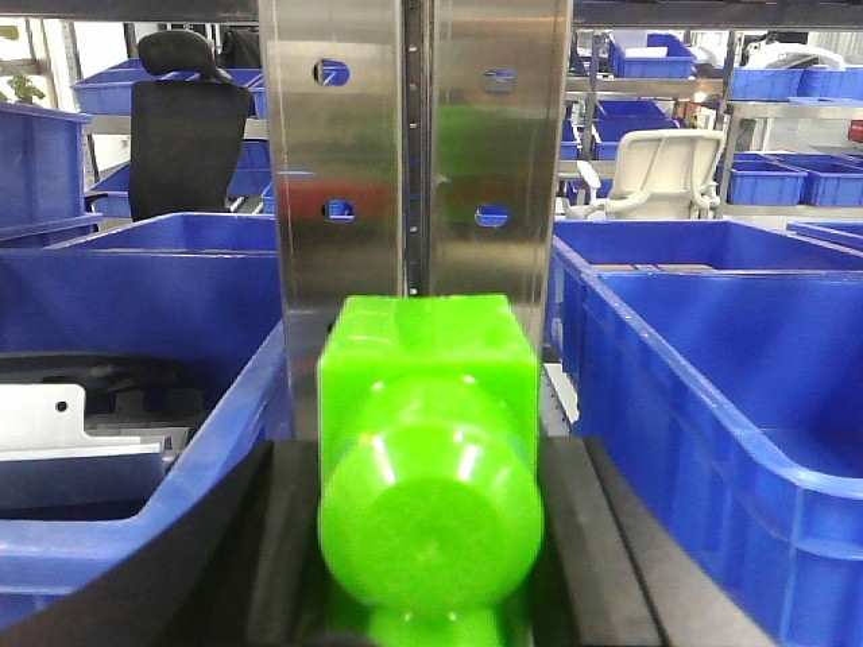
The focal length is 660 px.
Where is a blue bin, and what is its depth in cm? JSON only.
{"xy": [735, 471], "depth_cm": 29.6}
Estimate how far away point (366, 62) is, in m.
0.229
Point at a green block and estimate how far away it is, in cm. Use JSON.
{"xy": [433, 508], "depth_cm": 8.2}
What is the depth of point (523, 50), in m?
0.236
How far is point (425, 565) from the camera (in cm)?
8.4
